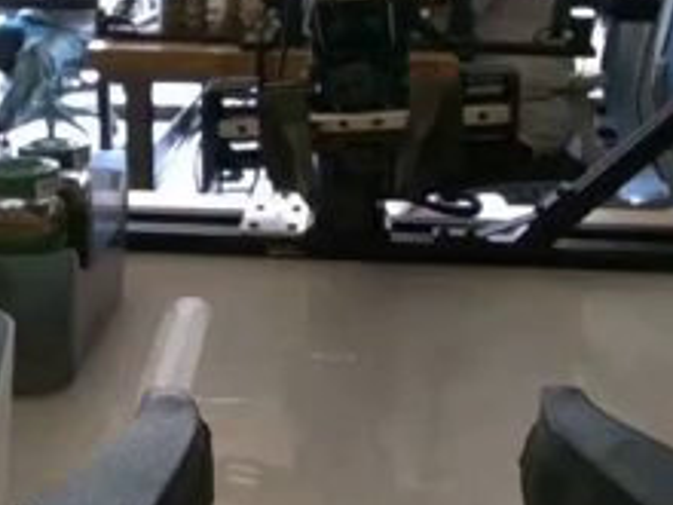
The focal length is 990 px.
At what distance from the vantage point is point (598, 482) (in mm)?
85

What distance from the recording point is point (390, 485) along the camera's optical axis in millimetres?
475

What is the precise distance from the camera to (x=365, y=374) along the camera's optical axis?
579 millimetres

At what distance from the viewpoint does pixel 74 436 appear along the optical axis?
492 mm

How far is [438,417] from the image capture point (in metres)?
0.538

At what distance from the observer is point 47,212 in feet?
1.755

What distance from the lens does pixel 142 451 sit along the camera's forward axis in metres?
0.088

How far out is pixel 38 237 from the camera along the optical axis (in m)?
0.526

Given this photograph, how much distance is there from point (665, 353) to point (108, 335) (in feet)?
1.130

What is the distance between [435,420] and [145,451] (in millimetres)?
457

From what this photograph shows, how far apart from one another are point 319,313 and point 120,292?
13.4cm

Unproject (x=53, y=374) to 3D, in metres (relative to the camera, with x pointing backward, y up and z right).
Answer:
(-0.532, -0.067, -0.155)

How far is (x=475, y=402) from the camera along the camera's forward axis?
0.553 metres

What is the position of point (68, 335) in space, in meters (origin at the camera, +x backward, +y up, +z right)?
(-0.527, -0.045, -0.145)

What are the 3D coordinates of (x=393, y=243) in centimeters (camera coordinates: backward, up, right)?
(-76.8, 0.7, 4.2)
